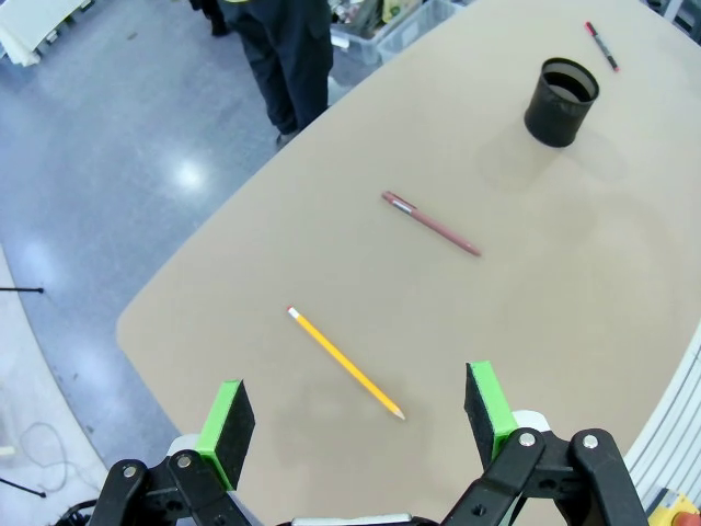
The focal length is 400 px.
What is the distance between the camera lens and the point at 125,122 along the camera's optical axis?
1.842 m

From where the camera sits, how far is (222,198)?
1598mm

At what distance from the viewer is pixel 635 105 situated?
0.505 metres

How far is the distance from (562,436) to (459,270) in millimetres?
233

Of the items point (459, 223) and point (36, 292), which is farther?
point (36, 292)

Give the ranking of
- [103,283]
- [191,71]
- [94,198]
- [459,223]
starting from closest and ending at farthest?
1. [459,223]
2. [103,283]
3. [94,198]
4. [191,71]

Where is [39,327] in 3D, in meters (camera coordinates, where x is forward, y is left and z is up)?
(1.531, 1.585, -0.287)

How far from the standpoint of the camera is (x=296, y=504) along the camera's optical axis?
392mm

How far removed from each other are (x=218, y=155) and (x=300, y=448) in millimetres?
1552

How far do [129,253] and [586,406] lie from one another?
69.29 inches

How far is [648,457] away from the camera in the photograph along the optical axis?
1.537 ft

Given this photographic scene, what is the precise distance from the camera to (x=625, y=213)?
45.4 centimetres

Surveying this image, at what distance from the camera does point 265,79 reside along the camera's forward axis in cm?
127.1

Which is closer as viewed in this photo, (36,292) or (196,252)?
(196,252)

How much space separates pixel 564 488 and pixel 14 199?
2869 millimetres

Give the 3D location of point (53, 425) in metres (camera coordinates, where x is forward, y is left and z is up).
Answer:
(1.366, 1.416, -0.728)

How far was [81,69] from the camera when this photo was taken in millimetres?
2111

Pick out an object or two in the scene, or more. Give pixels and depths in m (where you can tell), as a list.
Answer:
- reddish-brown pen (431,224): 0.473 m
- orange-yellow pencil-like pen (346,363): 0.431 m
- black mesh pen holder (561,102)
